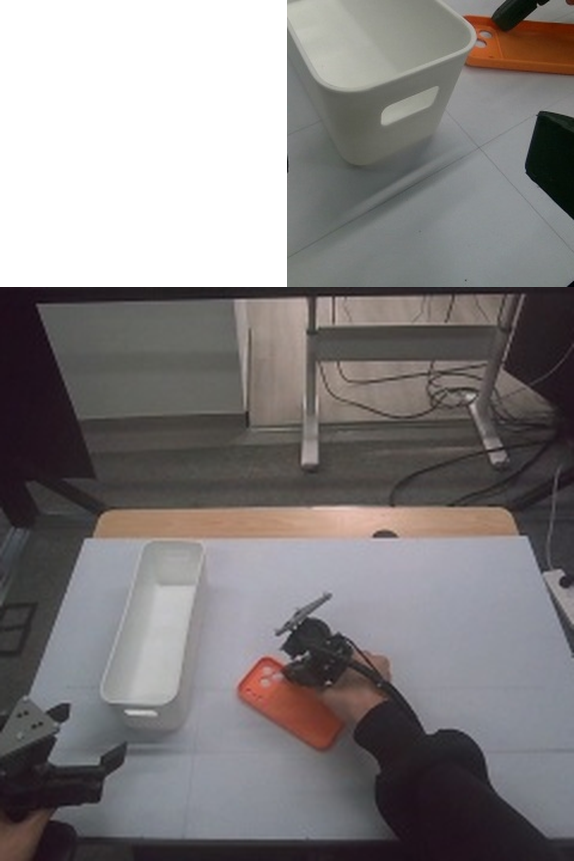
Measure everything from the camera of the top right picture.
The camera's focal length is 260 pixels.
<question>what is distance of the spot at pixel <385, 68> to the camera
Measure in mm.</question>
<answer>260 millimetres</answer>
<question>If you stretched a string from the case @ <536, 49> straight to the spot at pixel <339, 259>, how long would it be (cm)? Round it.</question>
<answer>29 centimetres</answer>
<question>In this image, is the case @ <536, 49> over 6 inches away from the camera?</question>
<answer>Yes</answer>
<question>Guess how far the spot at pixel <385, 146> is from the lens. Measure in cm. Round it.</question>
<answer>19 centimetres</answer>
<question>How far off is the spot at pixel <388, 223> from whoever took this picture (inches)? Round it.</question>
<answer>7 inches</answer>
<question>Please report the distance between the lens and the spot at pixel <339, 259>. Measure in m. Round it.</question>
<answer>0.16 metres</answer>
